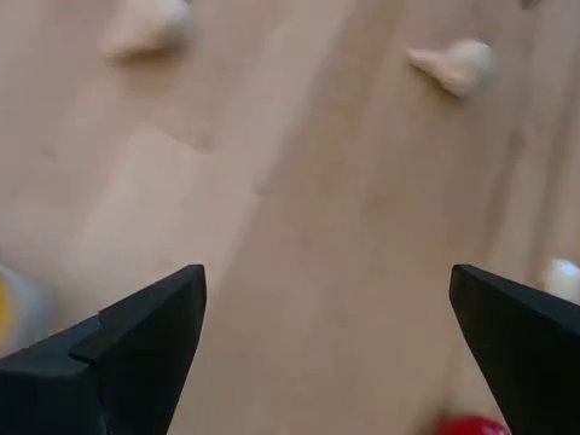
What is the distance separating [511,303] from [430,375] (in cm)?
24.3

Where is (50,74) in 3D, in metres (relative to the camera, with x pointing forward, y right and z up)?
(0.259, -0.159, 0.095)

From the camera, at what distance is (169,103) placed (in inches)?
10.95

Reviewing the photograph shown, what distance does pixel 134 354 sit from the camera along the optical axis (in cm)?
7.0

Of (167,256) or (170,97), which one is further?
(170,97)

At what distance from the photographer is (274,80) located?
30.6 centimetres

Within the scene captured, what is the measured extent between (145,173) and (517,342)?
0.789 feet

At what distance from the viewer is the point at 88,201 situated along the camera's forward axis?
9.85 inches

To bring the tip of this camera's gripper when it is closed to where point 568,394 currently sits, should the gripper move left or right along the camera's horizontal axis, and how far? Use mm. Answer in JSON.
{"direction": "right", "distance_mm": 37}

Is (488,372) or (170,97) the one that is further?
(170,97)

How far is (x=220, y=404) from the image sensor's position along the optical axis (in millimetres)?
248

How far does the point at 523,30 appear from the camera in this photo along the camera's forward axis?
1.317 ft

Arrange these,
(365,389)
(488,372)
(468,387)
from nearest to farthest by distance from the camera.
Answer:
1. (488,372)
2. (365,389)
3. (468,387)

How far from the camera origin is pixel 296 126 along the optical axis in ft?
0.995

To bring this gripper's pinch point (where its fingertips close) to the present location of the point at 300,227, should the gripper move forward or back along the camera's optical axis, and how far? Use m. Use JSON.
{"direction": "forward", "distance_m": 0.178}

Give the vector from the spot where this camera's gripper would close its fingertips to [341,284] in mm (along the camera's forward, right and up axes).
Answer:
(178, 27, -29)

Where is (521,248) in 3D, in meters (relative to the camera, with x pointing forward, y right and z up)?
(0.342, 0.204, -0.027)

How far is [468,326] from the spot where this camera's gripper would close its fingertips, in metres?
0.037

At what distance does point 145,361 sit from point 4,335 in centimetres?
12.8

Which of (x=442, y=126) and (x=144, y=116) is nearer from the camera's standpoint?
(x=144, y=116)

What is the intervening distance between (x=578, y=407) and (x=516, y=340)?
16 mm

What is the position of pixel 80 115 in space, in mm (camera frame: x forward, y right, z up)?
(259, -139, 68)

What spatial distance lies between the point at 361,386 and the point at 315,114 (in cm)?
20.7

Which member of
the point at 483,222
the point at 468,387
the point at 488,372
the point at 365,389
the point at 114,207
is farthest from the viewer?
the point at 483,222

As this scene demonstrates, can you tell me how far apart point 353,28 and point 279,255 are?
209mm

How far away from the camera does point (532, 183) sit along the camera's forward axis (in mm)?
361

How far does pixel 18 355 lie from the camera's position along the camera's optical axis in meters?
0.062
